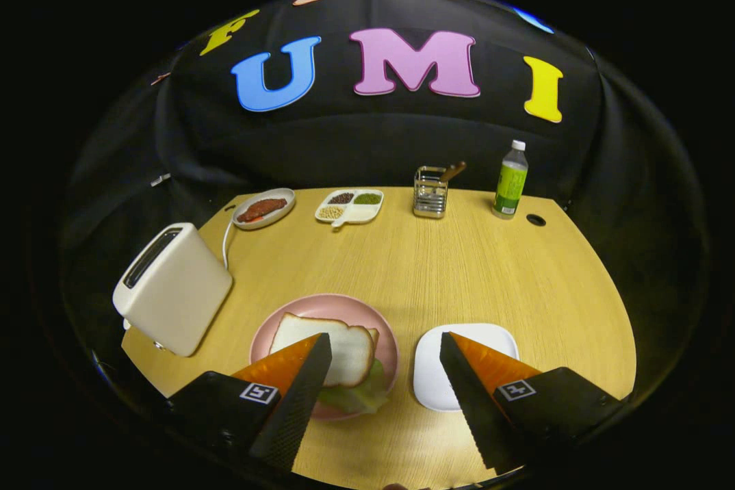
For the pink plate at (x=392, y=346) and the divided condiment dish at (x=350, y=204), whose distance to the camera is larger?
divided condiment dish

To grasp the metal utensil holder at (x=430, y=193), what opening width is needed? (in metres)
0.074

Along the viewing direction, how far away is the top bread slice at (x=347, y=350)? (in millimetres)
247

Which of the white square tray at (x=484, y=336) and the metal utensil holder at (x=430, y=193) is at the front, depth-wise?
white square tray

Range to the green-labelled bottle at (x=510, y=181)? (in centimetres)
42.1

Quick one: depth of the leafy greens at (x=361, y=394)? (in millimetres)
209

